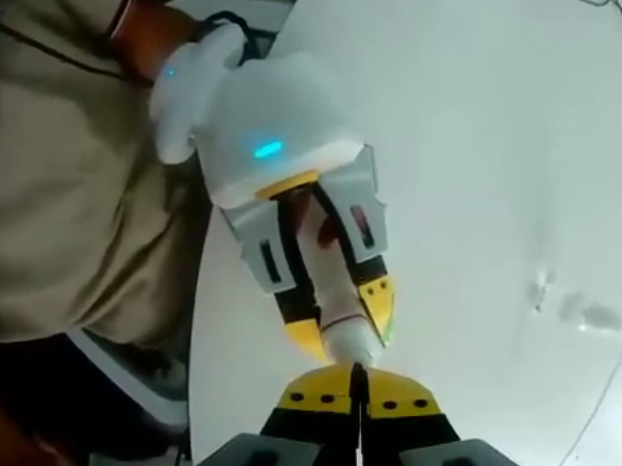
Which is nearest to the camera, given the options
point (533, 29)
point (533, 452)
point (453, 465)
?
point (453, 465)

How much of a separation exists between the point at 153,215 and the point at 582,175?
1.426ft

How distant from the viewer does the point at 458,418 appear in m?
0.232

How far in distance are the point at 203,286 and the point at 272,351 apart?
0.255 ft

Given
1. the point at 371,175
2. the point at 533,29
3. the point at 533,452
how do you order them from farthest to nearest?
the point at 533,452 > the point at 533,29 > the point at 371,175

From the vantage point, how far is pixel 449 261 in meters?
0.224

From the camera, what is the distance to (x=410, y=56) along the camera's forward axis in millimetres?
217

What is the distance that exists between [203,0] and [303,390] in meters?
0.433

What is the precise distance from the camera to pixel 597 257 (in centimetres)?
21.9

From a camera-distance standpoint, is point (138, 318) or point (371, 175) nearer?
point (371, 175)

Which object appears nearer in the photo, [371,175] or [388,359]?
[371,175]

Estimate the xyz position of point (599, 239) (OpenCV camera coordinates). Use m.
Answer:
(0.327, 0.010, 0.218)

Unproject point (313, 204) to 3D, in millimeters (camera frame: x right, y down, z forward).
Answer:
(1, -20, 210)

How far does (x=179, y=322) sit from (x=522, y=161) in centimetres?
37.8

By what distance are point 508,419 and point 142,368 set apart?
0.444m

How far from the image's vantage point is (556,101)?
213 mm

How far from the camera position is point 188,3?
0.282m

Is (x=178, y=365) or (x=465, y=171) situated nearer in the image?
(x=465, y=171)

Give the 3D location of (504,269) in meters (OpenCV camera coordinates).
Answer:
(0.173, 0.035, 0.223)

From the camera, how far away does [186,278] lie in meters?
0.266

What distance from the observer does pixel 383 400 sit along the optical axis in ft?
0.264

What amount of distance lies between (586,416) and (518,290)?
316 mm

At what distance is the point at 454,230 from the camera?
22.3 cm
